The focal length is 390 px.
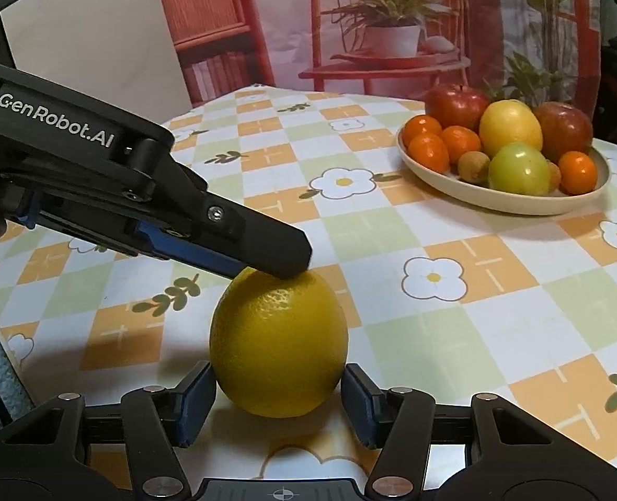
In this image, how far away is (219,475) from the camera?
0.462 ft

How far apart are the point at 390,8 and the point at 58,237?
87.3 cm

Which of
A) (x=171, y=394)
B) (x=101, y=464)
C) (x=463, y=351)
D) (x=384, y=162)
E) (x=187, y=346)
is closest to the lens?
(x=171, y=394)

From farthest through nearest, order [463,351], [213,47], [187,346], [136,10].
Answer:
[136,10], [213,47], [187,346], [463,351]

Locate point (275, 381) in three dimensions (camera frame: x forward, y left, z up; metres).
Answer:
(0.117, 0.010, -0.041)

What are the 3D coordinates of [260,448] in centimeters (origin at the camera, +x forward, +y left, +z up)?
(15.0, 2.0, -8.4)

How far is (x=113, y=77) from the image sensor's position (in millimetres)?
1075

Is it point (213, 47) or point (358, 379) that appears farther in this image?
point (213, 47)

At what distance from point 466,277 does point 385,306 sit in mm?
54

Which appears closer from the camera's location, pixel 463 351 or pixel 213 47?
pixel 463 351

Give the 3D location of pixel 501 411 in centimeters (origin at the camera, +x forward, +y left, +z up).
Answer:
(7.9, -4.7, -3.7)

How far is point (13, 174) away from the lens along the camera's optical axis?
96 millimetres

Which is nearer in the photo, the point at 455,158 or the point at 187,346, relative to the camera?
the point at 187,346

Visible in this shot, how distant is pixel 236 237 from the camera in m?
0.124

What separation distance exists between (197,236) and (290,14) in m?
0.872

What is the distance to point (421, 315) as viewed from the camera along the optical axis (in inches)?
7.79

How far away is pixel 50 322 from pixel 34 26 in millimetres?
1271

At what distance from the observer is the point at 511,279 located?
0.208 meters

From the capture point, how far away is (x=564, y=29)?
32.34 inches

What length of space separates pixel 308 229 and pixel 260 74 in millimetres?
736

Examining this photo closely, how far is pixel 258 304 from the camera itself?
0.120m

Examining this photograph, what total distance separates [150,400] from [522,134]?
30.5 cm

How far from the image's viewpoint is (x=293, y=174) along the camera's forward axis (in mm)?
352
